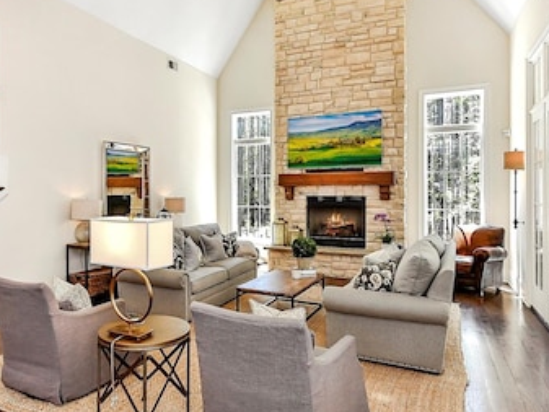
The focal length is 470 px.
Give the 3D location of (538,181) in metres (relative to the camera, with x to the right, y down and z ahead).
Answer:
(2.81, -0.27, 5.46)

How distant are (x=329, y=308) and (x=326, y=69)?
473 cm

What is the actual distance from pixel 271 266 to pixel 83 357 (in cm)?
477

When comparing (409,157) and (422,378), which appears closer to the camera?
(422,378)

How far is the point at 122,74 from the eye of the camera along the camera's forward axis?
6248 mm

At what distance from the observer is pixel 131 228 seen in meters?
2.41

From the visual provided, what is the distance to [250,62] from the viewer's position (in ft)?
28.5

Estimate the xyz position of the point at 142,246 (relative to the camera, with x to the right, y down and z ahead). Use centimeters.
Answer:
(-70, 21, 238)

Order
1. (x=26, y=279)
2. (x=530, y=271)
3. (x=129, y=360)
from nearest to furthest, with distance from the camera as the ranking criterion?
(x=129, y=360)
(x=26, y=279)
(x=530, y=271)

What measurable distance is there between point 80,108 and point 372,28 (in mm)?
4460

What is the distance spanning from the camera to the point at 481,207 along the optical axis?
24.2 feet

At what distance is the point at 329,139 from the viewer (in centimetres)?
749

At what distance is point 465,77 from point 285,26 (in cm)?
287

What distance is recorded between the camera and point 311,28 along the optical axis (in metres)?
7.58

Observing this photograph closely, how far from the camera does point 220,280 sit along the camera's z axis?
5.22m

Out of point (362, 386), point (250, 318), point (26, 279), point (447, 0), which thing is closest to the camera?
point (250, 318)

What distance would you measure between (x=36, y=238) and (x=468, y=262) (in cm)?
522

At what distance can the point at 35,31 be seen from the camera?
484 cm

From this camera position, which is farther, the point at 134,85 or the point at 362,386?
the point at 134,85

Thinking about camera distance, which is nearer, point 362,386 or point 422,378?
point 362,386

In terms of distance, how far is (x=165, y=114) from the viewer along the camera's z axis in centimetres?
725

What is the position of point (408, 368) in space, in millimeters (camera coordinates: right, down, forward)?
(979, 1225, 3733)

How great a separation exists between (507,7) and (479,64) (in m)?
1.07
